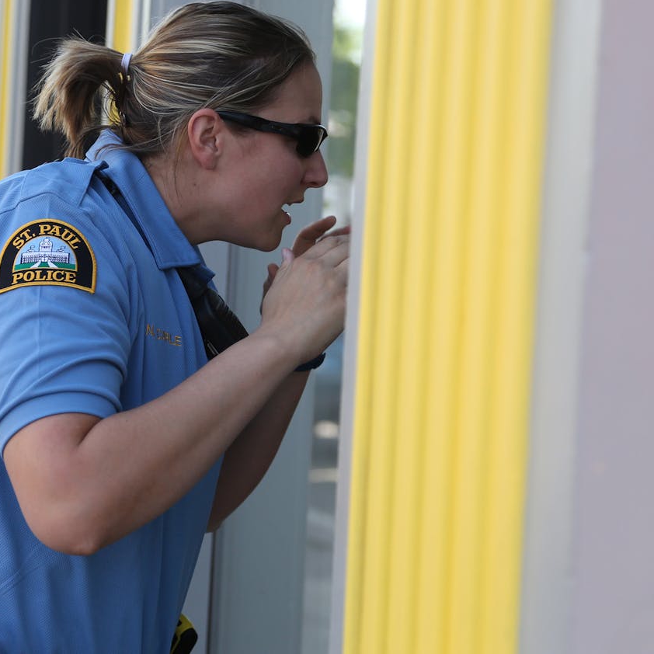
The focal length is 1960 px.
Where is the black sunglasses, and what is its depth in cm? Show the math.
Location: (283, 128)
Edge pixels: (216, 111), (322, 142)
Apparent size = √((322 - 216)² + (142 - 111)²) = 110 px
Physical size ≈ 11.5 cm
Depth = focal length · physical size / apparent size = 1960 · 11.5 / 110 = 204.9 cm
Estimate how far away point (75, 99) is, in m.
2.193
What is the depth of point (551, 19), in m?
1.518
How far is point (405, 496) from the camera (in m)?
1.661
